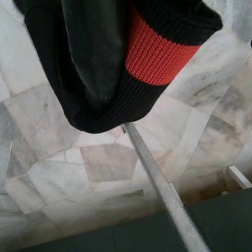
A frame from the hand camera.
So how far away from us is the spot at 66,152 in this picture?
0.916 metres
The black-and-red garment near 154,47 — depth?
0.062 metres
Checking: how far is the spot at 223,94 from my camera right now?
0.957 metres
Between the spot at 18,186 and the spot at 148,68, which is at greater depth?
The spot at 18,186
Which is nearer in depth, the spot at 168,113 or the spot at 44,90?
The spot at 44,90
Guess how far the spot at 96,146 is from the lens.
0.934 metres
